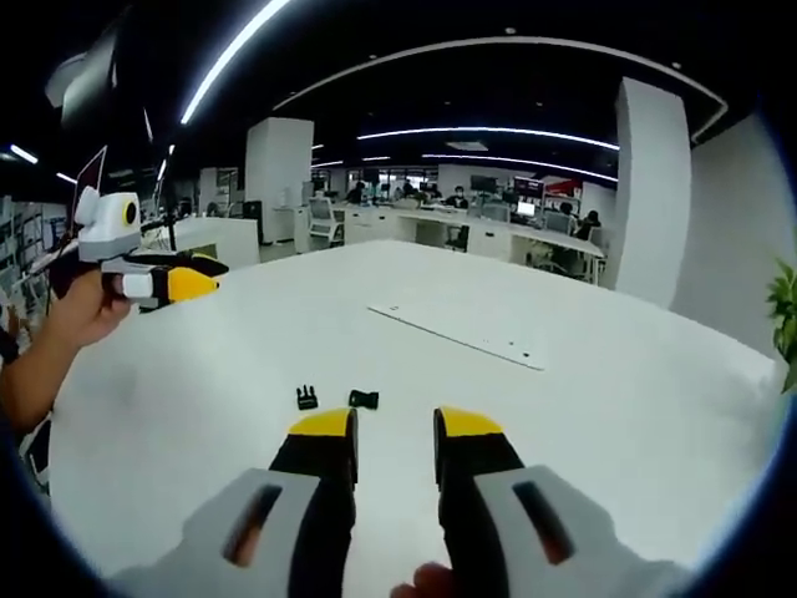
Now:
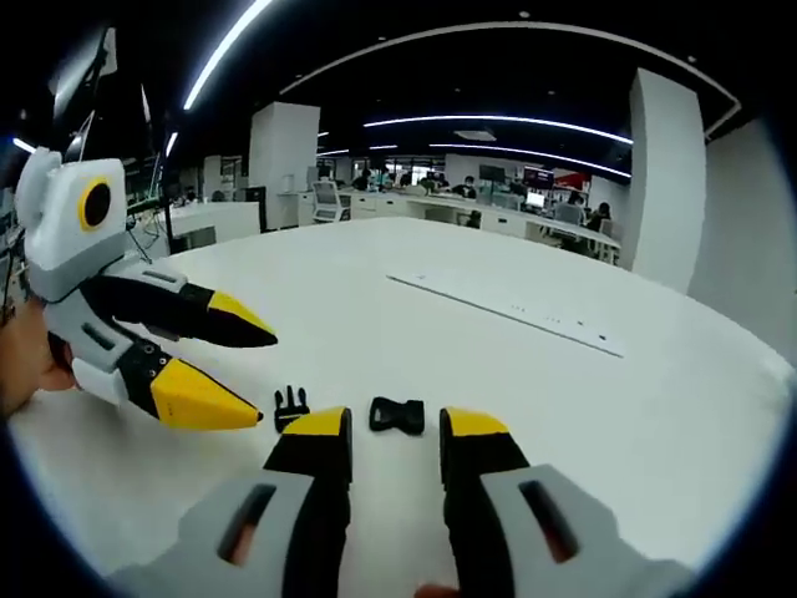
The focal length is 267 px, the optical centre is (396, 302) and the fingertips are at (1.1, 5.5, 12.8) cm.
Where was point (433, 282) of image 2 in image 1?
[404, 313]
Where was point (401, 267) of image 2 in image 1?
[381, 297]
